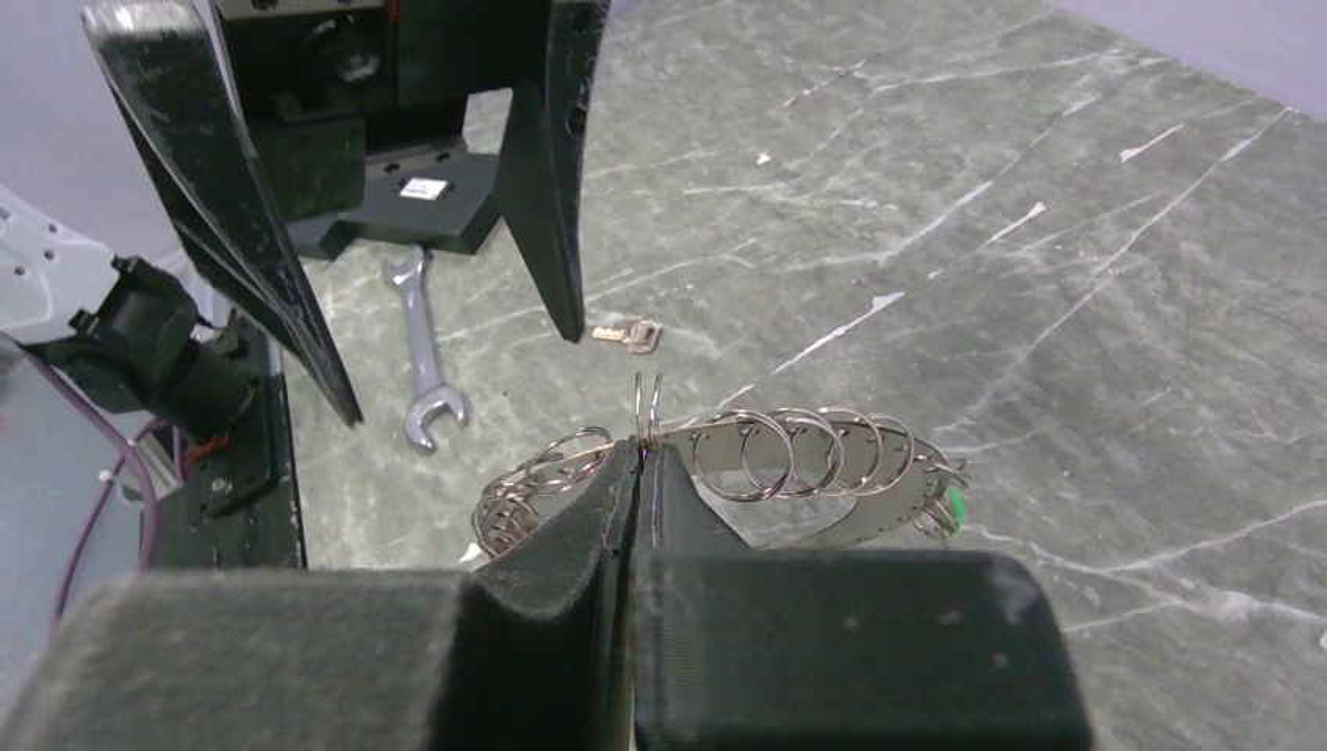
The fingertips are 23.4 cm off the table.
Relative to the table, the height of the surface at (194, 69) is 30.6 cm.
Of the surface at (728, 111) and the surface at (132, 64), the surface at (728, 111) is lower.
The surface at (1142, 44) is 0.0 cm above the table.
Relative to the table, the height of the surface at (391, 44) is 27.9 cm.
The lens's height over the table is 36.1 cm.
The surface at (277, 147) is 26.8 cm above the table.
